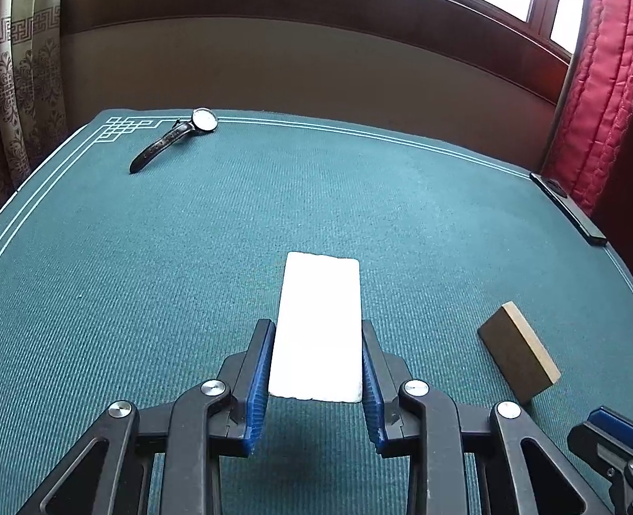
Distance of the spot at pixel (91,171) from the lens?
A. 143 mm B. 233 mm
B.
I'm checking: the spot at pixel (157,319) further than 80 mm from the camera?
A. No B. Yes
B.
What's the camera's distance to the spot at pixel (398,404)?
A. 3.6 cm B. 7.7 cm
B.
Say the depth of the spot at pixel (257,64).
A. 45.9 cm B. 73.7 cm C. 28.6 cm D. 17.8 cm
A.
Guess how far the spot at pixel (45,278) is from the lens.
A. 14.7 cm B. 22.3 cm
A.
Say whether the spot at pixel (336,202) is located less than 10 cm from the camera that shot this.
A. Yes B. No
B.
